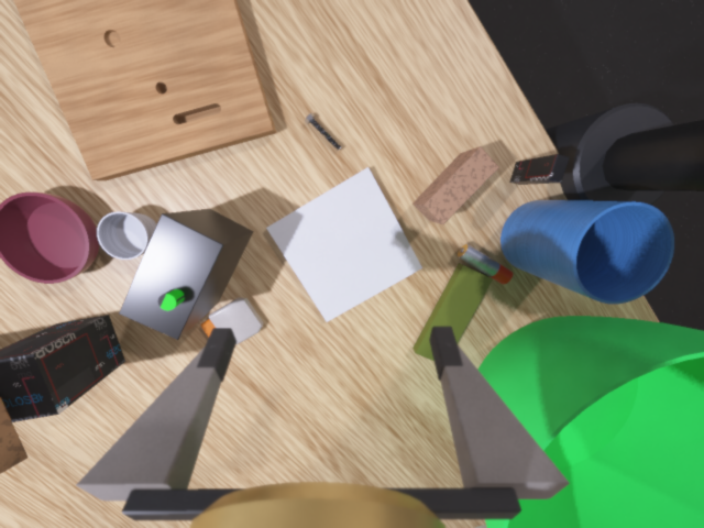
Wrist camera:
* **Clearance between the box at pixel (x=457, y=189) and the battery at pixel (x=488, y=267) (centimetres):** 3.8
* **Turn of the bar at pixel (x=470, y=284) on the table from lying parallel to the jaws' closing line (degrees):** 64
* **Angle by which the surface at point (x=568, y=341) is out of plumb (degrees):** 13
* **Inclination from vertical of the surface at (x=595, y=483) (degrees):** 20
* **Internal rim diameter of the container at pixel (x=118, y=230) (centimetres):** 3.6
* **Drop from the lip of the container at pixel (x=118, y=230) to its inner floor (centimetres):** 1.8
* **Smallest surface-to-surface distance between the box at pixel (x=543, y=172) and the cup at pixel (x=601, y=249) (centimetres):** 1.7
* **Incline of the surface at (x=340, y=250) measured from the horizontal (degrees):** 0
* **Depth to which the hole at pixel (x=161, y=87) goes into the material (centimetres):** 0.8
